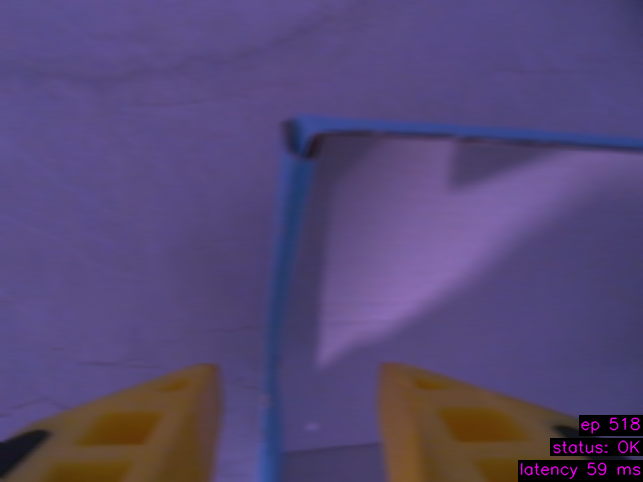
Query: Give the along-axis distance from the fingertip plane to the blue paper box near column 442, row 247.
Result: Around 8.8 cm.
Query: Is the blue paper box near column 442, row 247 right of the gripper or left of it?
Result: Right.
